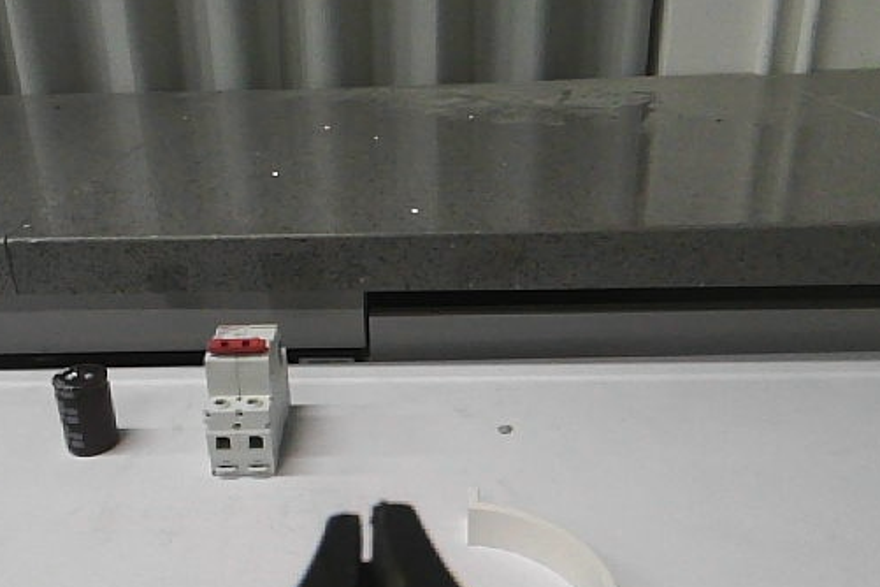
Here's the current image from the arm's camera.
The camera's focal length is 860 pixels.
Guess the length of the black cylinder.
roughly 2.1 inches
